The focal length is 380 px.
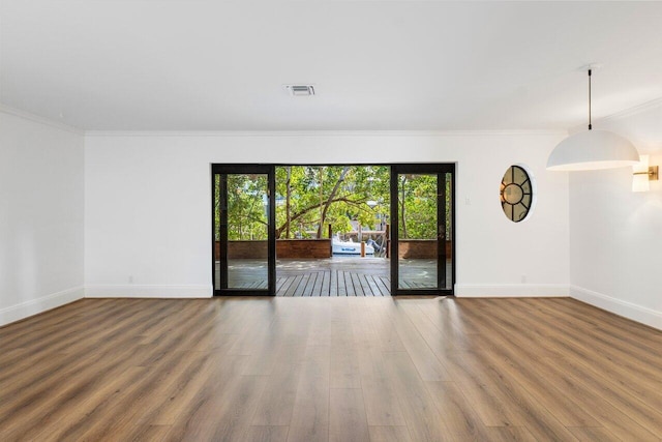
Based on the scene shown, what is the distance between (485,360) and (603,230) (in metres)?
3.17

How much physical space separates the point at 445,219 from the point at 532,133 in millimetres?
1861

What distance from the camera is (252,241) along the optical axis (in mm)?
6016

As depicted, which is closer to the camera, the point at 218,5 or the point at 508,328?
the point at 218,5

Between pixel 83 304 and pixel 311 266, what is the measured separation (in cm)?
555

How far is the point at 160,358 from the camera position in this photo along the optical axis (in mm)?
3367

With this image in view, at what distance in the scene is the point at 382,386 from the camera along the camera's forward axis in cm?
280

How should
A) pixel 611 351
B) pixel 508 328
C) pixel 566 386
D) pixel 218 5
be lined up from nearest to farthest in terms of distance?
pixel 218 5, pixel 566 386, pixel 611 351, pixel 508 328

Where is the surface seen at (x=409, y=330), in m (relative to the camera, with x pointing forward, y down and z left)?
(4.15, 1.21, -0.86)

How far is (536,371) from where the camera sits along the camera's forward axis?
3066 mm

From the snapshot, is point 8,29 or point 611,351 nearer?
point 8,29

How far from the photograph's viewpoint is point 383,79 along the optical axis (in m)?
3.58

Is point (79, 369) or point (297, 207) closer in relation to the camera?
point (79, 369)

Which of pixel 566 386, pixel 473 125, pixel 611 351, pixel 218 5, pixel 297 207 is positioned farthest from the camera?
pixel 297 207

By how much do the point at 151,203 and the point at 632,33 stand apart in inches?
234

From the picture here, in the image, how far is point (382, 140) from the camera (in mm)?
5902

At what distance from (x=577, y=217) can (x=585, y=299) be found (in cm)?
119

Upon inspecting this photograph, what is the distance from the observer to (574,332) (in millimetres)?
4070

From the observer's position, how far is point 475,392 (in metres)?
2.70

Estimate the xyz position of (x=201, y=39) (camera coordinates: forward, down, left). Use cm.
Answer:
(278, -133, 96)

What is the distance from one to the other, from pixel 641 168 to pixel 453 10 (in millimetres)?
3548

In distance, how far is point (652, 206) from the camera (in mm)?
4371

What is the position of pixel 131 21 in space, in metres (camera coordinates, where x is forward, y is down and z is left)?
(2.51, -1.33, 1.33)
